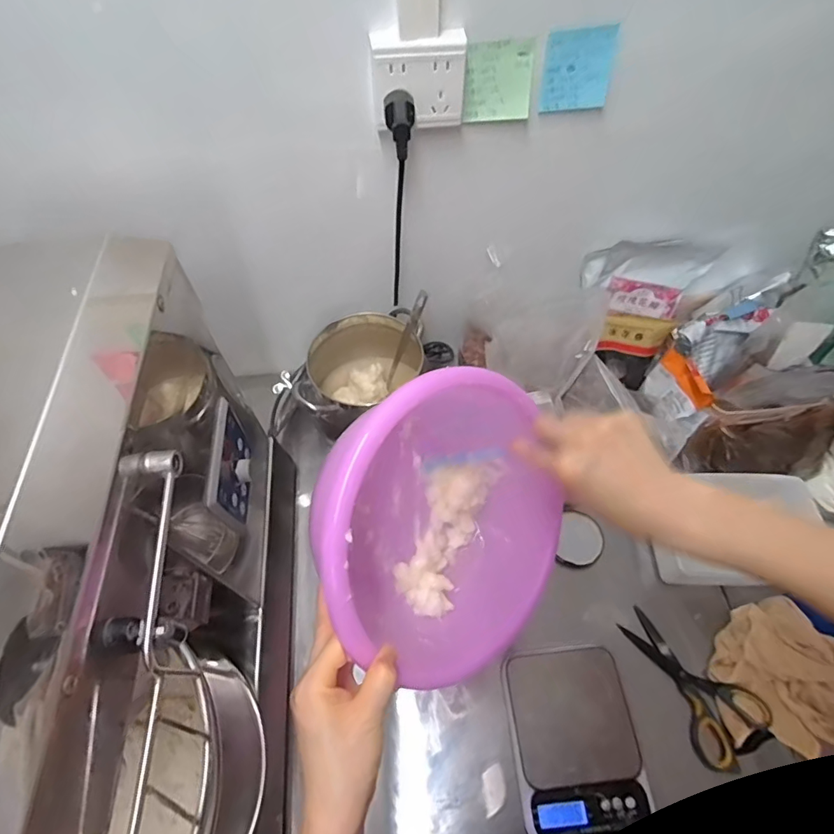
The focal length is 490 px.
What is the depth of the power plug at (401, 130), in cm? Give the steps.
Opposite edges: (397, 89), (403, 161)
Physical size parallel to the image plane ≈ 7.8 cm
Size in pixels = sqrt((403 - 397)^2 + (161 - 89)^2) = 72 px
Depth = focal length * physical size / size in pixels = 490 * 7.8 / 72 = 53.1 cm
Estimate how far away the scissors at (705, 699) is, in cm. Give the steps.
Opposite edges: (617, 624), (747, 755)
Physical size parallel to the image plane ≈ 24.9 cm
Size in pixels = sqrt((747 - 617)^2 + (755 - 624)^2) = 185 px
Depth = focal length * physical size / size in pixels = 490 * 24.9 / 185 = 66.0 cm
